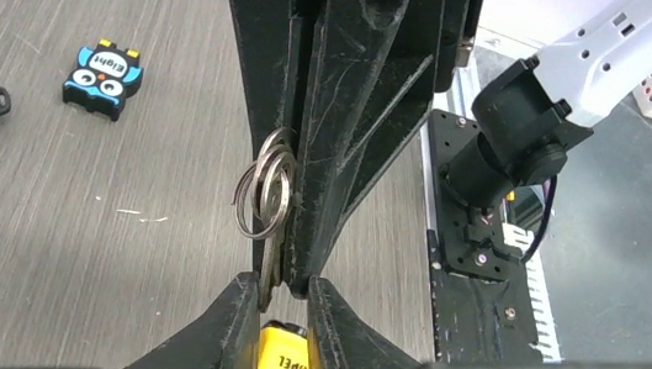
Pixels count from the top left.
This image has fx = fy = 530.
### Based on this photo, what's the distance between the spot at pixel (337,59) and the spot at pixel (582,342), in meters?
I'd say 0.485m.

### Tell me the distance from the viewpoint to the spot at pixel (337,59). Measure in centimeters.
It's 12.6cm away.

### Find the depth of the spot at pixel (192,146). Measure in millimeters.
Roughly 463mm.

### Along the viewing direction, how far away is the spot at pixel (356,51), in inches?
The spot at pixel (356,51) sits about 4.9in away.

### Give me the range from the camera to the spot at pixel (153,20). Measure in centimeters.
I'd say 53.0cm.

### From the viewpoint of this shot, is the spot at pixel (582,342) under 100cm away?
yes

